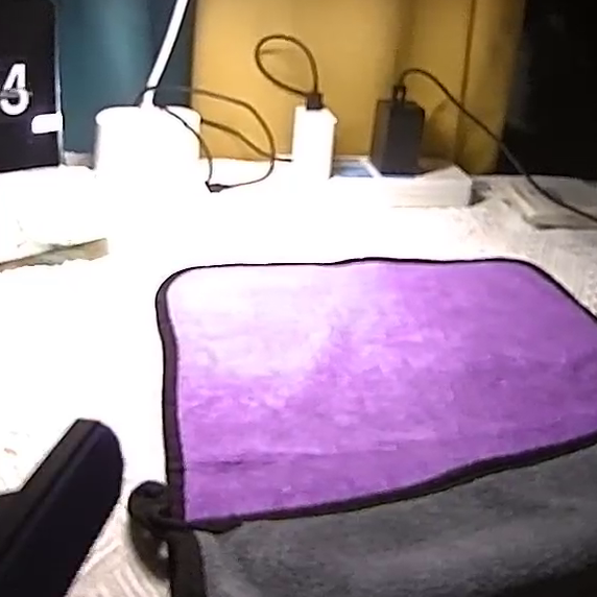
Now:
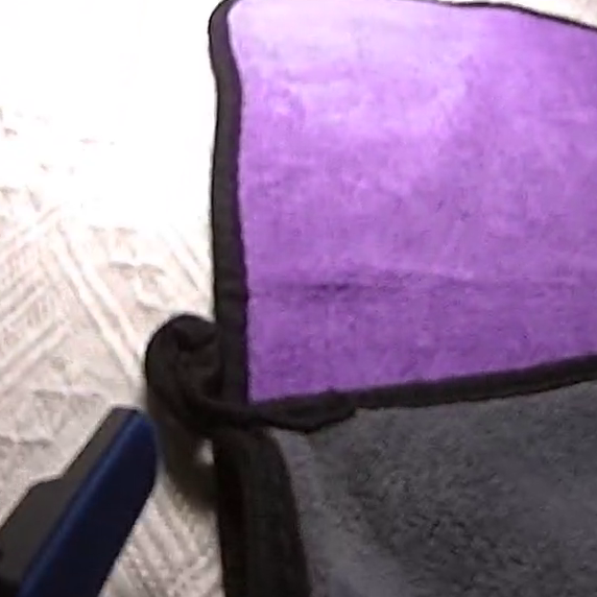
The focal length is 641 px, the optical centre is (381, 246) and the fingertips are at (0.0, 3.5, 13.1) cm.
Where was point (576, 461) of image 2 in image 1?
[372, 545]
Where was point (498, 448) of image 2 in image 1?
[320, 537]
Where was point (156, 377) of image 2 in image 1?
[133, 511]
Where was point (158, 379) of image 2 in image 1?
[135, 512]
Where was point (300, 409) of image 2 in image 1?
[212, 523]
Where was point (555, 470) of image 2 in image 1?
[357, 548]
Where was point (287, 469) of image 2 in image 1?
[201, 549]
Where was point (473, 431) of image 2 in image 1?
[306, 530]
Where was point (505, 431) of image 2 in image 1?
[327, 530]
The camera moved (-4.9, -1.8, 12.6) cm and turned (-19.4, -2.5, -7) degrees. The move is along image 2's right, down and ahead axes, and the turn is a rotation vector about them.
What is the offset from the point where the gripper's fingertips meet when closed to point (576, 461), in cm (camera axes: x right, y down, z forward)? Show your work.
Same point in image 1: (372, 545)
Lens distortion: too large to triangulate
Depth by eye ≈ 14.5 cm
Right of the camera ≈ 4.8 cm
Down from the camera ≈ 5.3 cm
Offset = (right, down, depth) - fingertips = (4.8, 5.3, 14.5) - (0.0, 3.5, 13.1) = (4.8, 1.8, 1.4) cm
Would the fingertips close on that exact spot? no
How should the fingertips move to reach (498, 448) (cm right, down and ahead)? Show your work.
Same point in image 1: (320, 537)
Lens distortion: too large to triangulate
Depth by eye ≈ 14.1 cm
Right of the camera ≈ 2.7 cm
Down from the camera ≈ 4.7 cm
Offset = (right, down, depth) - fingertips = (2.7, 4.7, 14.1) - (0.0, 3.5, 13.1) = (2.7, 1.2, 1.0) cm
Would the fingertips close on that exact spot? maybe
